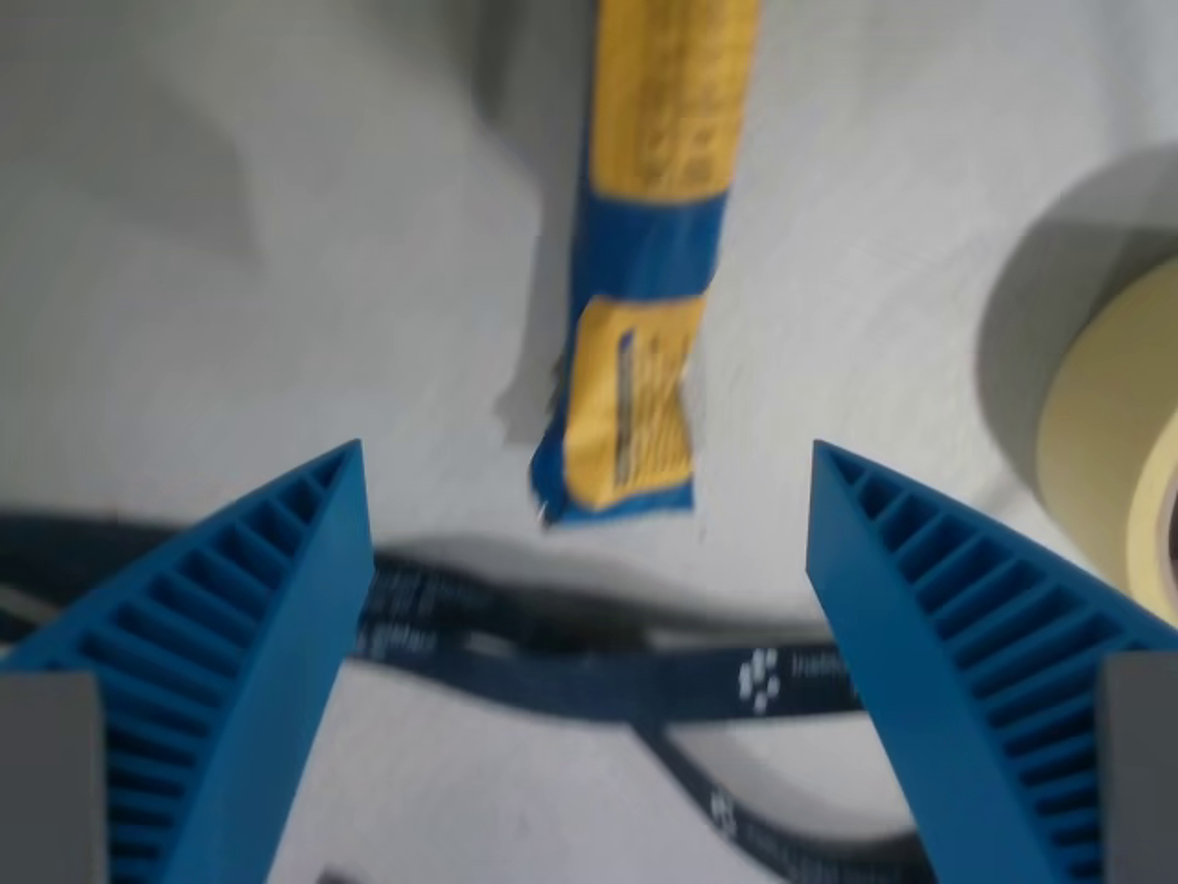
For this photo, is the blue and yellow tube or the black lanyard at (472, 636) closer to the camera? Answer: the blue and yellow tube
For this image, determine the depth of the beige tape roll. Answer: about 0.249 metres
